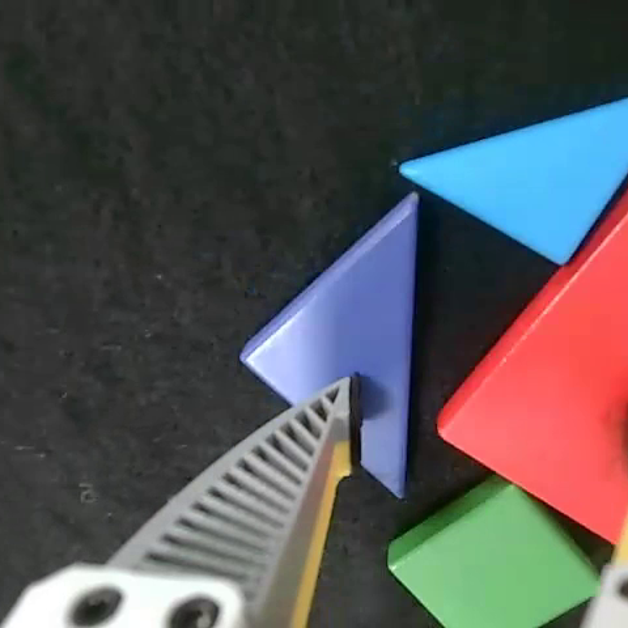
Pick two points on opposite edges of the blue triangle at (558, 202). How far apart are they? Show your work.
True size: about 2.4 cm
Endpoints: (536, 125), (573, 253)
Size in the image = sqrt((573 - 536)^2 + (253 - 125)^2) = 133 px
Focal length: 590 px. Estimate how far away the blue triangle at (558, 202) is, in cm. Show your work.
Depth = focal length * true size / size in the image = 590 * 2.4 / 133 = 10.6 cm
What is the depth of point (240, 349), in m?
0.123
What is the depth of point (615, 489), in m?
0.125
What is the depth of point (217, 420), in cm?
13.0
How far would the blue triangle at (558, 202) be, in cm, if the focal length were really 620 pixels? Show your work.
Depth = focal length * true size / size in the image = 620 * 2.4 / 133 = 11.2 cm
